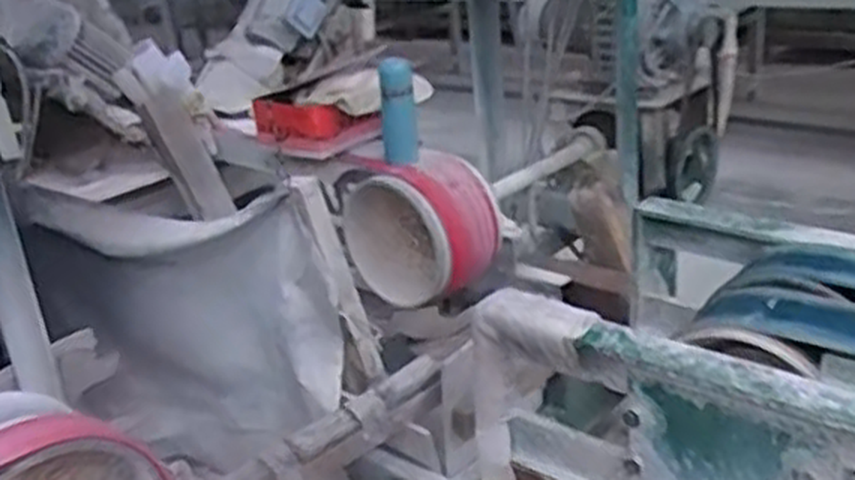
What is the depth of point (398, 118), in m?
1.733
